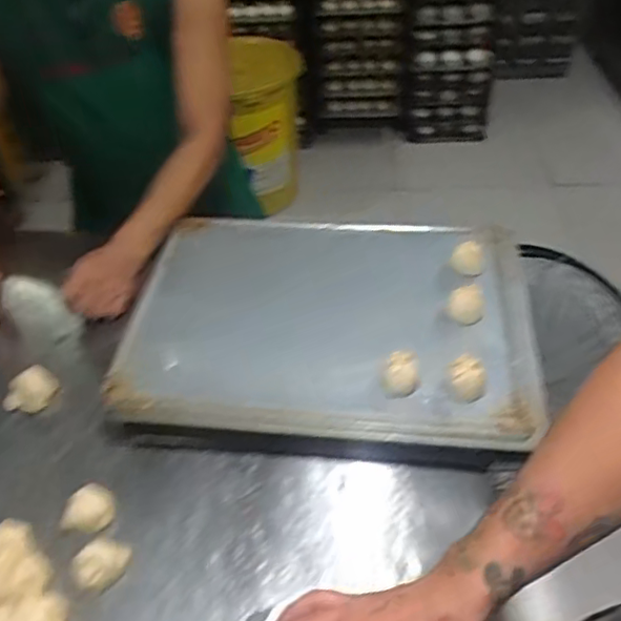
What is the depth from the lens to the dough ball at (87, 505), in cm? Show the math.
Edges: (62, 512), (115, 512)
Real span across the view ≈ 5.5 cm
Apparent span = 115 - 62 = 53 px
Focal length ≈ 620 px
Distance from the camera = focal length * real span / apparent span = 620 * 5.5 / 53 = 64.3 cm
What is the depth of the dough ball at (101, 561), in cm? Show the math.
Edges: (71, 563), (129, 563)
Real span across the view ≈ 5.6 cm
Apparent span = 129 - 71 = 58 px
Distance from the camera = focal length * real span / apparent span = 620 * 5.6 / 58 = 59.9 cm
